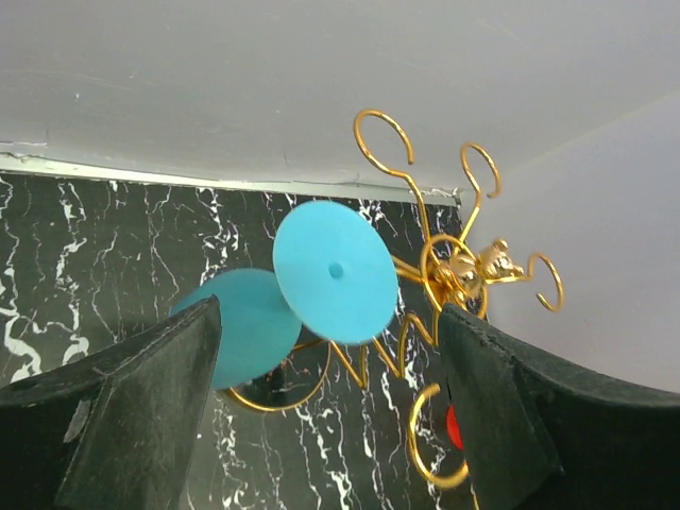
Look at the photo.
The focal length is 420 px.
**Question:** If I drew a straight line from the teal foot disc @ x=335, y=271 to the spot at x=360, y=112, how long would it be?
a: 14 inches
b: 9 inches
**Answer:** a

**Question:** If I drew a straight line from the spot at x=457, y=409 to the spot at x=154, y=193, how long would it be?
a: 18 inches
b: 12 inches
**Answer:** a

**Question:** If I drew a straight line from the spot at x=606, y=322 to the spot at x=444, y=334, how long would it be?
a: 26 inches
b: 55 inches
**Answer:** a

